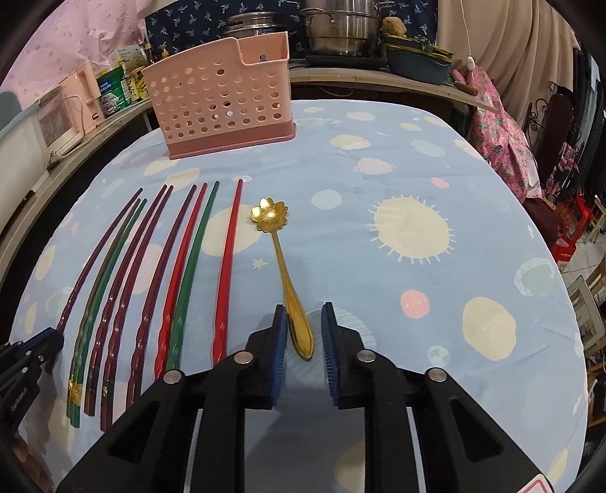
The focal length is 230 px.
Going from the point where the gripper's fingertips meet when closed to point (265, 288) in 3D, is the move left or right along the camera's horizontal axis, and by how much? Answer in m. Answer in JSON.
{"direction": "left", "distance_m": 0.025}

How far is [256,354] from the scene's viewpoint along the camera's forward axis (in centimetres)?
8.1

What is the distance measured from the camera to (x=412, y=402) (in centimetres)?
6.2

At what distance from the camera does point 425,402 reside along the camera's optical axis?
57mm

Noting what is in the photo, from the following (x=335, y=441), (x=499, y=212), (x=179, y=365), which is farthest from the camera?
(x=499, y=212)

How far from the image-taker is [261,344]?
3.40 inches

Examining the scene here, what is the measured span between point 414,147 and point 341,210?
0.160m

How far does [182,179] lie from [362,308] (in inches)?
9.01

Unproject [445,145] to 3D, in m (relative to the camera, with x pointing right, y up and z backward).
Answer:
(0.194, 0.151, -0.256)

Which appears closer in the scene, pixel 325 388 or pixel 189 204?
pixel 325 388

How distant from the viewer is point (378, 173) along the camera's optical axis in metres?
0.208

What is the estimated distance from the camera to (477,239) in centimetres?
15.1

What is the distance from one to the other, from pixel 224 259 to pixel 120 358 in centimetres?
10.6

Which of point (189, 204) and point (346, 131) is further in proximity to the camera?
point (346, 131)

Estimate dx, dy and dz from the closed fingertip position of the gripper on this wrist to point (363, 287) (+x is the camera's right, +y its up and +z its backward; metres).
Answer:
(0.034, 0.017, -0.007)

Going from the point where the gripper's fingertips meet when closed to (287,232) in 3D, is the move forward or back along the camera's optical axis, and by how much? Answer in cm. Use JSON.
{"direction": "forward", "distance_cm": 3.8}

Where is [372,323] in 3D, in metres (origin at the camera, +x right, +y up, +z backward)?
(0.037, -0.038, -0.121)

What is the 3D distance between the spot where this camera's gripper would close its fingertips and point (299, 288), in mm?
20

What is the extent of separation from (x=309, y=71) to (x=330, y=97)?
0.342 feet

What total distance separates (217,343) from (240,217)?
0.101m

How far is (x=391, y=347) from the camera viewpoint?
0.112m

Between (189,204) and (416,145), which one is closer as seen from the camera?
(189,204)

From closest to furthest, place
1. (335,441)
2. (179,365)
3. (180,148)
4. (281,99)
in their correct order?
(335,441) → (179,365) → (281,99) → (180,148)

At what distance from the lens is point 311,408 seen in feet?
0.315

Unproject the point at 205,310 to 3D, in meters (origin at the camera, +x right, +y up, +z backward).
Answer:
(-0.061, -0.034, -0.132)

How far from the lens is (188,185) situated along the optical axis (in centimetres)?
22.0
